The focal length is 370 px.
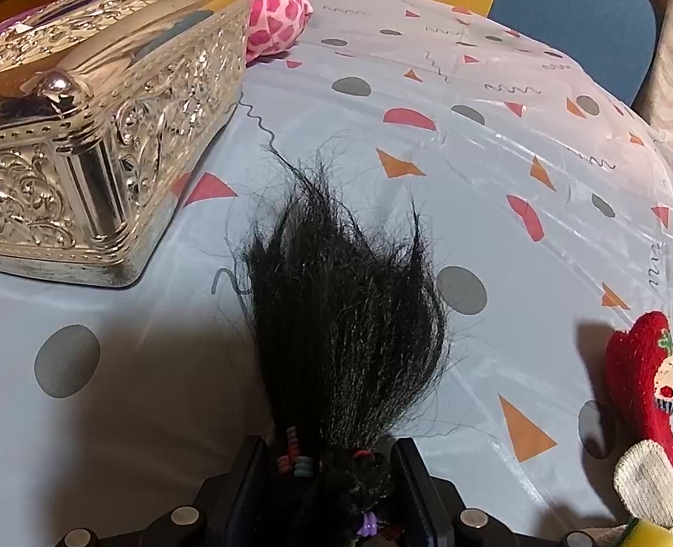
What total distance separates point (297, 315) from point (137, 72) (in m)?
0.092

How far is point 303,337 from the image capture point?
10.6 centimetres

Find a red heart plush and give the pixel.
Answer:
(643, 380)

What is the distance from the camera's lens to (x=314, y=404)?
98 millimetres

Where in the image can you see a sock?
(667, 494)

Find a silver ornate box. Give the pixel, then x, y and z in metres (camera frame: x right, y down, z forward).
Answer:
[79,128], at (-0.065, -0.042, 0.074)

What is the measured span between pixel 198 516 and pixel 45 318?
0.116m

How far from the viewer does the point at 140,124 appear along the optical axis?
0.102m

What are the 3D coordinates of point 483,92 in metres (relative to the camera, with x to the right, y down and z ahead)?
(0.148, -0.193, 0.326)

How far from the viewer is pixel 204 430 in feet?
0.357

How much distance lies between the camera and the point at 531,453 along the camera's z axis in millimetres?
123

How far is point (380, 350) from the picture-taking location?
10.3 cm

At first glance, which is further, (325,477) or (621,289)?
(621,289)

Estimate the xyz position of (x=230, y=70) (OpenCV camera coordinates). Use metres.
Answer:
(-0.056, -0.115, 0.176)

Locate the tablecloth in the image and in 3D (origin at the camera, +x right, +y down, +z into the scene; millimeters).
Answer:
[457, 110], at (102, -144, 284)

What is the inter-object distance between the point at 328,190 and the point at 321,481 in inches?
5.71

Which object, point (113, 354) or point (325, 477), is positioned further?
point (113, 354)

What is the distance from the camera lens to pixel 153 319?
130 millimetres

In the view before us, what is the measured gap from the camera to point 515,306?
0.169 metres

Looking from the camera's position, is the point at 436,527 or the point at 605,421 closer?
the point at 436,527

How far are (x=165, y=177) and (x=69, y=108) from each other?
0.066 m
